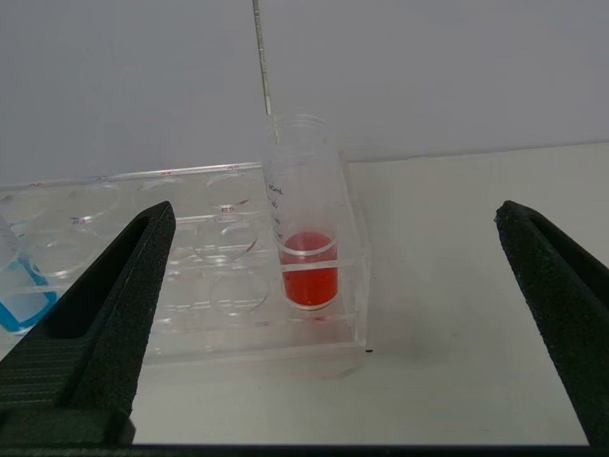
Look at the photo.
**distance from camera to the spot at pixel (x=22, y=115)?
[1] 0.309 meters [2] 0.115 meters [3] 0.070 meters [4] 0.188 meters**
1

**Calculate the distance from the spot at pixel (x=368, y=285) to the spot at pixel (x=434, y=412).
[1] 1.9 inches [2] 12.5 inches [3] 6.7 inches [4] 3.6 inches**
4

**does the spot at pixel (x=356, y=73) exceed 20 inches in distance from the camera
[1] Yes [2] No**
2

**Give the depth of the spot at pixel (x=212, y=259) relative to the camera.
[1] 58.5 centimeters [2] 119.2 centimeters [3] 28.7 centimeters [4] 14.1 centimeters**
3

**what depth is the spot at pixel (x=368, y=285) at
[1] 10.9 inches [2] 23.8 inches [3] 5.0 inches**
1

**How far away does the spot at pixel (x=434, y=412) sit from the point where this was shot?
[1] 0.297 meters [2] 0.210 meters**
2

